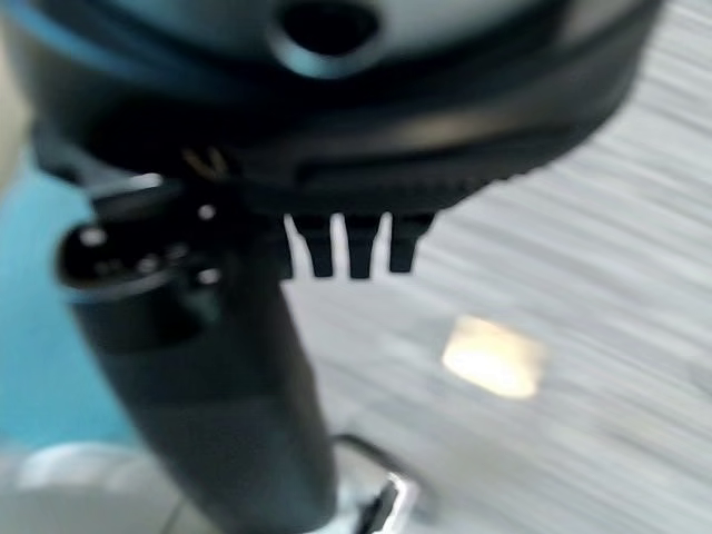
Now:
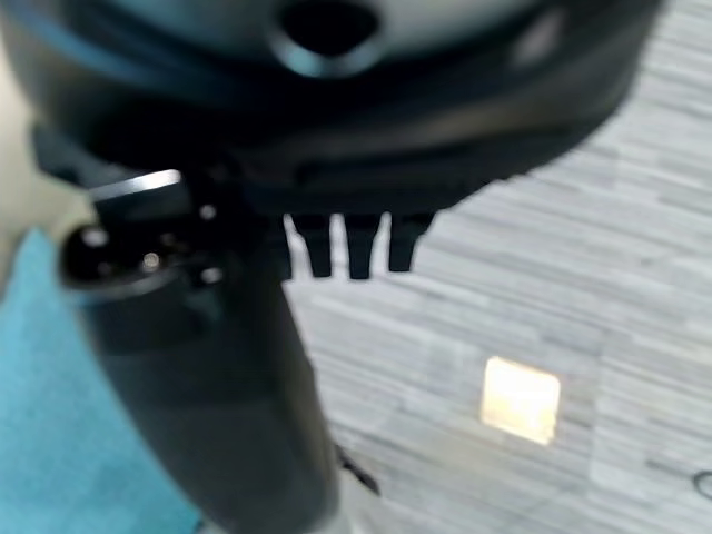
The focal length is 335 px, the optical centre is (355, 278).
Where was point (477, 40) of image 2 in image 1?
on the gripper
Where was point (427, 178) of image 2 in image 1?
on the gripper
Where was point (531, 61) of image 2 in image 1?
on the gripper
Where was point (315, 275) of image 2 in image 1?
on the gripper
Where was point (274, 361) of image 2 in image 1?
on the gripper
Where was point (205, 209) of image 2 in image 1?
on the gripper
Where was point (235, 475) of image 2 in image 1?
on the gripper
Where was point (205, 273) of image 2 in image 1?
on the gripper
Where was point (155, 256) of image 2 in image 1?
on the gripper
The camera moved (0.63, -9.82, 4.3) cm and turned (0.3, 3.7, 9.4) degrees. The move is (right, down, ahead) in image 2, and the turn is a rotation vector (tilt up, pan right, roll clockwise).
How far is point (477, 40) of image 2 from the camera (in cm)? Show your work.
Same point in image 1: it moves with the camera, so can't triangulate
Depth ≈ 4.0 cm
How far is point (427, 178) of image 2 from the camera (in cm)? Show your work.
Same point in image 1: it moves with the camera, so can't triangulate
Depth ≈ 5.9 cm
